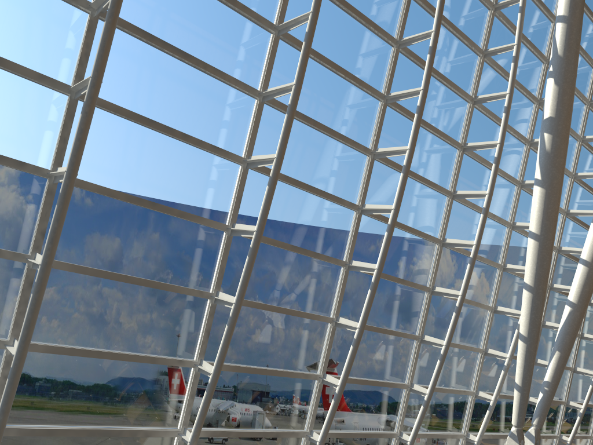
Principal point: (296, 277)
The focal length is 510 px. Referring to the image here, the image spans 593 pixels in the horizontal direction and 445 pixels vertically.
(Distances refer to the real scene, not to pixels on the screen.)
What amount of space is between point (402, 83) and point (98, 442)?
8.59 m

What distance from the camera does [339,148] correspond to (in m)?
9.52

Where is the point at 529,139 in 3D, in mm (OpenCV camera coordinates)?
(6062, -3597, 13311)

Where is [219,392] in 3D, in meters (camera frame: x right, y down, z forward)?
(-1.29, 1.91, 8.53)

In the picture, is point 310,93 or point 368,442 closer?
point 310,93

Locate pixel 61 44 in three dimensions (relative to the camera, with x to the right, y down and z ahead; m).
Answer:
(-2.99, -2.97, 6.50)

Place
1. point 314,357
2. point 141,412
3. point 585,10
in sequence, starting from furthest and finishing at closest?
point 585,10 > point 314,357 > point 141,412

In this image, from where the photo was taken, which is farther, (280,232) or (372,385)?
(372,385)

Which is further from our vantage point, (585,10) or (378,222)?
(585,10)

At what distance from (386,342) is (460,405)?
11.6ft

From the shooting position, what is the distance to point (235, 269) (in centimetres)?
846

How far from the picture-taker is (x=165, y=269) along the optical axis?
7.71 m

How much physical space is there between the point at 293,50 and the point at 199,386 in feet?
19.1

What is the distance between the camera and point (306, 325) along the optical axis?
9.53 meters

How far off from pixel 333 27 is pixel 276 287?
15.5 feet

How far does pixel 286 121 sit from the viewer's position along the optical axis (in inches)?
296

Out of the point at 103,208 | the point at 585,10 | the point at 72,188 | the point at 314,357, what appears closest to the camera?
the point at 72,188

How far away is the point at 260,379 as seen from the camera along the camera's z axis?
9021mm

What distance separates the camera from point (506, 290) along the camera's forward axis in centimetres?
1363

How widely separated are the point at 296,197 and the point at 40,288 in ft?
15.0

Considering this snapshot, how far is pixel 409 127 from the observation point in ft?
34.8

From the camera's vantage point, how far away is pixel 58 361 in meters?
6.92

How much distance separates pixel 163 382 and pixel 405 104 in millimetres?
7188
